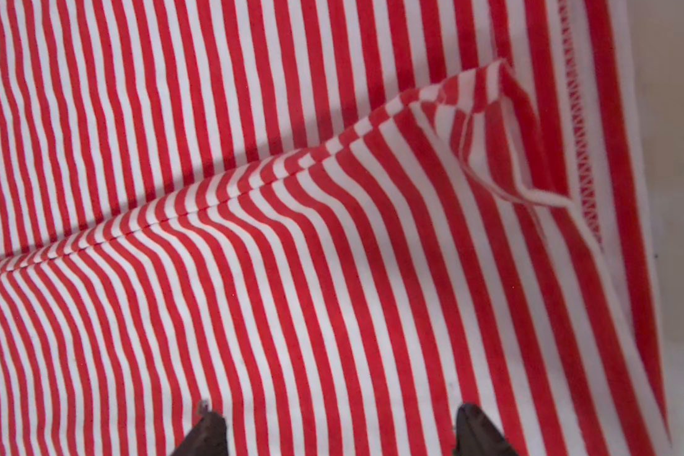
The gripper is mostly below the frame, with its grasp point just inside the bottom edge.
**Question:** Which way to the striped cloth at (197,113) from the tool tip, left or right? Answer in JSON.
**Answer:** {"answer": "left"}

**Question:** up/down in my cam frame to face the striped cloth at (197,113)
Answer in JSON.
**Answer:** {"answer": "up"}

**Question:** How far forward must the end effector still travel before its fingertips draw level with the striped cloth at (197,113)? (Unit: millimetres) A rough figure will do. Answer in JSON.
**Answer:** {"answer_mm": 90}

